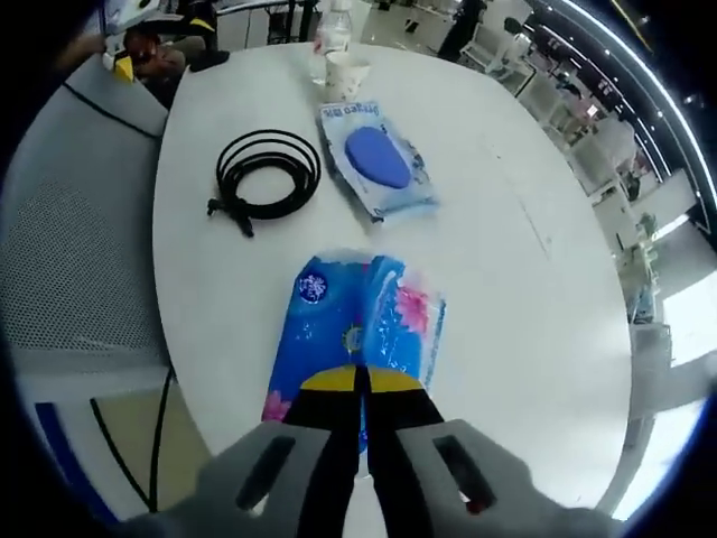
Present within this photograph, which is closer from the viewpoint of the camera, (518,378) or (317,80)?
(518,378)

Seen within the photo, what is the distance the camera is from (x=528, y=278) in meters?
0.307

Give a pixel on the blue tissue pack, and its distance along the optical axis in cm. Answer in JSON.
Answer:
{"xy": [359, 331], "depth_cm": 12.1}

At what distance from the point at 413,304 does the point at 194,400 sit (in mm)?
215

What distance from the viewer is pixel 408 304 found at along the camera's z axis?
120 millimetres

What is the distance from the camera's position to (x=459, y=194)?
12.61 inches

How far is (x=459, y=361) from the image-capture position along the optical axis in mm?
234

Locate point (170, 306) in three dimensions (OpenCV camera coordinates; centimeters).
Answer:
(-18.9, 4.2, 17.4)

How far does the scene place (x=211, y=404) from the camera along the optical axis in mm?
156

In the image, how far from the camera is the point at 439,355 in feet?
0.755

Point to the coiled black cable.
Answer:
(267, 170)

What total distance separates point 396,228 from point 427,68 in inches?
23.47

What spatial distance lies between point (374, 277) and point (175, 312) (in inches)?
7.82

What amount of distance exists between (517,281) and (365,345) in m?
0.292

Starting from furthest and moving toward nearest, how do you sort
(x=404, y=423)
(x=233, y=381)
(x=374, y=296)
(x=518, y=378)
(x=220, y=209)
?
(x=518, y=378) → (x=220, y=209) → (x=233, y=381) → (x=374, y=296) → (x=404, y=423)

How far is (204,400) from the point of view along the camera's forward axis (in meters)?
0.155

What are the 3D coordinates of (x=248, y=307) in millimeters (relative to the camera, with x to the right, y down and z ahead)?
(-106, 40, 199)

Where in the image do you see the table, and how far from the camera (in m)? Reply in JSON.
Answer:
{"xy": [527, 202], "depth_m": 0.377}

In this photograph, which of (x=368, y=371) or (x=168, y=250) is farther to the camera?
(x=168, y=250)

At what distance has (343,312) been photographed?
12.9 centimetres

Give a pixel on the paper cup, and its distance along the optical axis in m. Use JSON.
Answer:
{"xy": [344, 76], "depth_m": 0.270}
